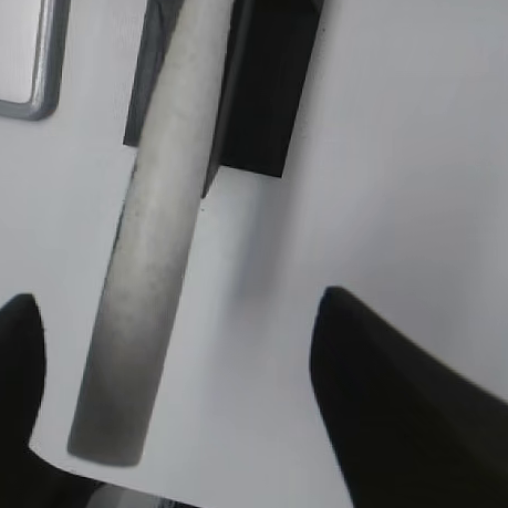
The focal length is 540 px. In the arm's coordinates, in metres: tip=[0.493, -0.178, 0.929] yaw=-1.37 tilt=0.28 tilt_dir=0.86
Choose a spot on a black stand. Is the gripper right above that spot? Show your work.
Black stand: at (271, 76)
Spot straight below the gripper: (184, 322)
Offset right in the picture ≈ 0.020 m
Offset up in the picture ≈ 0.062 m
Picture right, in the arm's axes = (cos(yaw), sin(yaw)) = (cos(-1.37), sin(-1.37)) = (0.199, -0.980)
Picture up, in the arm's axes = (-sin(yaw), cos(yaw)) = (0.980, 0.199)
Move = offset right · picture right + offset up · picture up = 0.020 · (0.199, -0.980) + 0.062 · (0.980, 0.199) = (0.065, -0.007) m
New position = tip + move = (0.493, -0.178) + (0.065, -0.007) = (0.558, -0.185) m
Distance to move = √(0.065² + (-0.007)²) = 0.065 m
Lined up (within 0.02 m)? 0.065 ≥ 0.02, so no
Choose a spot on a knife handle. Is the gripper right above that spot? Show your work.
Knife handle: at (156, 232)
Spot straight below the gripper: (184, 322)
Offset right in the picture ≈ -0.006 m
Offset up in the picture ≈ 0.022 m
Picture right, in the arm's axes = (cos(yaw), sin(yaw)) = (cos(-1.37), sin(-1.37)) = (0.199, -0.980)
Picture up, in the arm's axes = (-sin(yaw), cos(yaw)) = (0.980, 0.199)
Move = offset right · picture right + offset up · picture up = -0.006 · (0.199, -0.980) + 0.022 · (0.980, 0.199) = (0.020, 0.010) m
New position = tip + move = (0.493, -0.178) + (0.020, 0.010) = (0.513, -0.168) m
Distance to move = √(0.020² + 0.010²) = 0.022 m
Lined up (within 0.02 m)? 0.022 ≥ 0.02, so no
